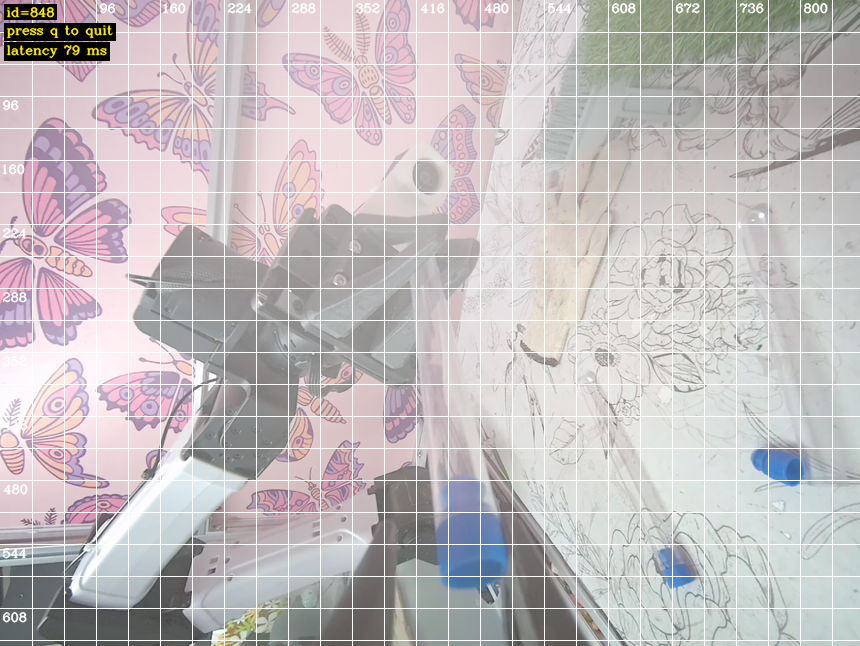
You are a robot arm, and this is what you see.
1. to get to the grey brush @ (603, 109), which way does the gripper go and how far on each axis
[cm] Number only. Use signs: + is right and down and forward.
(+15.0, -10.2, +35.7)
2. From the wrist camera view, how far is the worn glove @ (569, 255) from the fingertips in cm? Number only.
33.2
